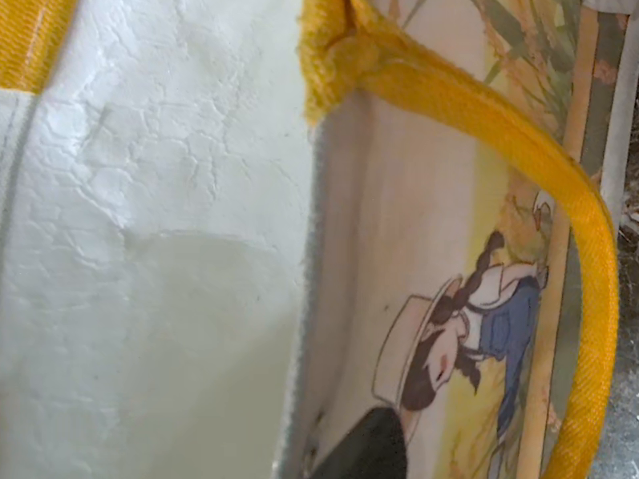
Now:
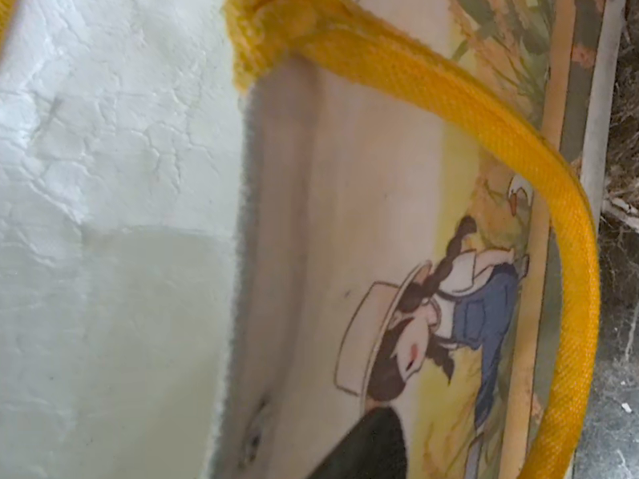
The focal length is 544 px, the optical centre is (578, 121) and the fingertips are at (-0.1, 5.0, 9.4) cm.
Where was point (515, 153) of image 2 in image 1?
[545, 172]
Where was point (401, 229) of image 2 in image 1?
[435, 245]
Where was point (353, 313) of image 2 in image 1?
[391, 326]
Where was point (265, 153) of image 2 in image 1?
[330, 182]
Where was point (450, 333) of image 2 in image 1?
[477, 345]
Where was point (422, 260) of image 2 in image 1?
[454, 274]
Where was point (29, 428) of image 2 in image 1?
[75, 425]
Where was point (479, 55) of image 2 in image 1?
[510, 75]
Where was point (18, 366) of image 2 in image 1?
[65, 365]
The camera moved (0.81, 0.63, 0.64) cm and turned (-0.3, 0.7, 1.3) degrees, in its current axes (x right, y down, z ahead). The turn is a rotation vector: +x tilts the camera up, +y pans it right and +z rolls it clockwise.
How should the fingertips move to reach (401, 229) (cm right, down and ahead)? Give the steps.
In image 1: (435, 245)
Lens distortion: small
Without the rotation = (435, 245) rotated by (0.3, -0.7, -1.3) degrees = (431, 246)
Disparity in x = 431 - 401 = 30 px
Pixels from centre = 431 - 578 = -147 px
Depth = (focal length · move right - pixels from centre · move ahead) / disparity = (544 · 0.81 - (-147) · 0.64) / 30 = (440.64 - (-94.08)) / 30 = 534.72 / 30 = 17.8 cm
Right of the camera ≈ -5.8 cm
Down from the camera ≈ 3.3 cm
Offset = (right, down, depth) - fingertips = (-5.8, 3.3, 17.8) - (-0.1, 5.0, 9.4) = (-5.7, -1.7, 8.4) cm
Between the fingers? no
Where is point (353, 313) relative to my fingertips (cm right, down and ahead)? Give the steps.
In image 1: (391, 326)
Lens distortion: small
Without the rotation = (391, 326) rotated by (0.3, -0.7, -1.3) degrees = (389, 328)
Disparity in x = 389 - 353 = 36 px
Pixels from centre = 389 - 578 = -189 px
Depth = (focal length · move right - pixels from centre · move ahead) / disparity = (544 · 0.81 - (-189) · 0.64) / 36 = (440.64 - (-120.96)) / 36 = 561.6 / 36 = 15.6 cm
Right of the camera ≈ -6.5 cm
Down from the camera ≈ 5.2 cm
Offset = (right, down, depth) - fingertips = (-6.5, 5.2, 15.6) - (-0.1, 5.0, 9.4) = (-6.4, 0.2, 6.2) cm
Between the fingers? no
